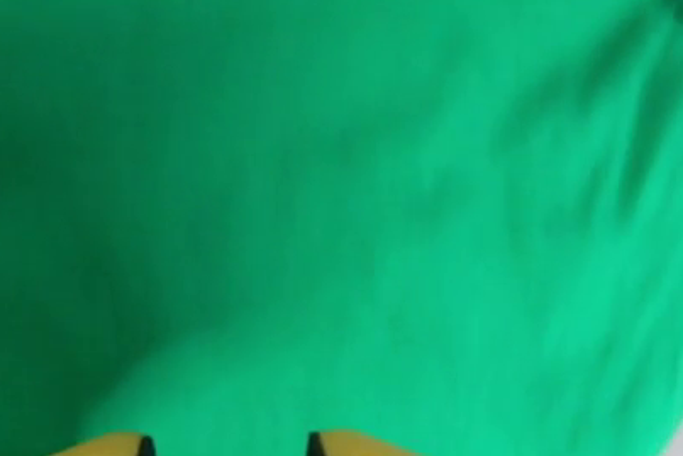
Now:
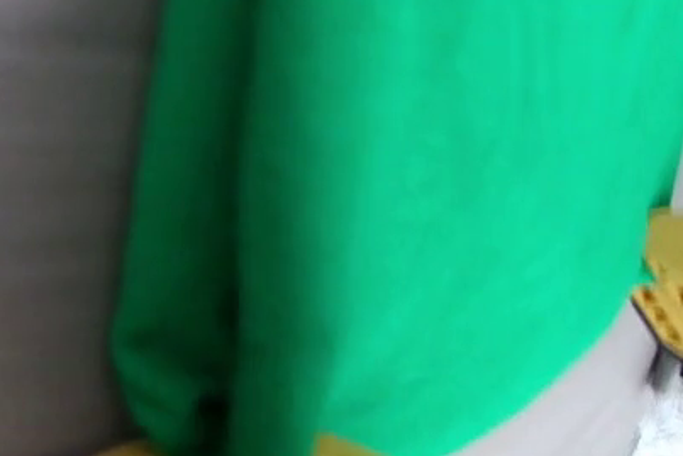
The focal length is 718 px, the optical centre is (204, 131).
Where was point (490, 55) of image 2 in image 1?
out of view
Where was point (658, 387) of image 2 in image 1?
out of view
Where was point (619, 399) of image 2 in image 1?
out of view
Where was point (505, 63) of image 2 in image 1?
out of view
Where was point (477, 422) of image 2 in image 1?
out of view
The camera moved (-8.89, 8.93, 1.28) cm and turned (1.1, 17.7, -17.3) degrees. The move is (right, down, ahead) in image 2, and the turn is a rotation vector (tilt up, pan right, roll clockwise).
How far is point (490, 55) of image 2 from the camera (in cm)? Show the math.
In image 1: out of view, so can't triangulate
Depth by eye ≈ 11.9 cm
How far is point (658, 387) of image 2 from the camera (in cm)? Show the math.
In image 1: out of view, so can't triangulate
Depth by eye ≈ 47.5 cm
